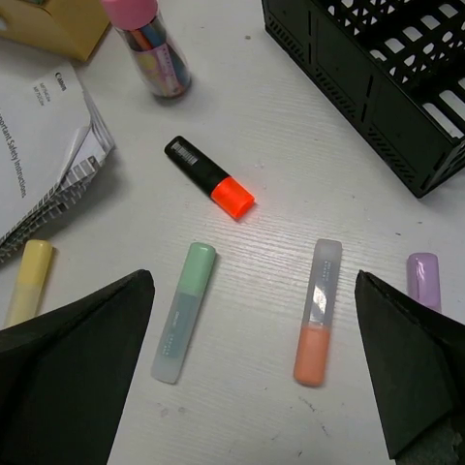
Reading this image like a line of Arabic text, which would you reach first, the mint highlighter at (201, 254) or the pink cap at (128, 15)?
the mint highlighter
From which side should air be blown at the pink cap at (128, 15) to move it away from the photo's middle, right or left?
right
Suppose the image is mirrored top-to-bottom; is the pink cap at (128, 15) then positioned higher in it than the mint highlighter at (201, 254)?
no
